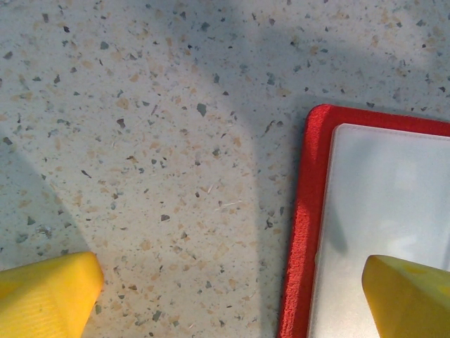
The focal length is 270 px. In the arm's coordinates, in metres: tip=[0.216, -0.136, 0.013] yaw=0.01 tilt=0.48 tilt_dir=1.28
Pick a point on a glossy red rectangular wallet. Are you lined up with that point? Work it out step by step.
Glossy red rectangular wallet: at (307, 212)
Going straight down, the gripper lands at: (226, 263)
Offset right in the picture ≈ 0.029 m
Offset up in the picture ≈ 0.019 m
Picture right, in the arm's axes = (cos(yaw), sin(yaw)) = (cos(0.01), sin(0.01)) = (1.000, 0.010)
Picture up, in the arm's axes = (-sin(yaw), cos(yaw)) = (-0.010, 1.000)
Move = offset right × picture right + offset up × picture up = 0.029 × (1.000, 0.010) + 0.019 × (-0.010, 1.000) = (0.029, 0.019) m
Target = tip + move = (0.216, -0.136) + (0.029, 0.019) = (0.245, -0.117) m
Distance to move = √(0.029² + 0.019²) = 0.035 m
Lined up (within 0.02 m)? 0.035 ≥ 0.02, so no
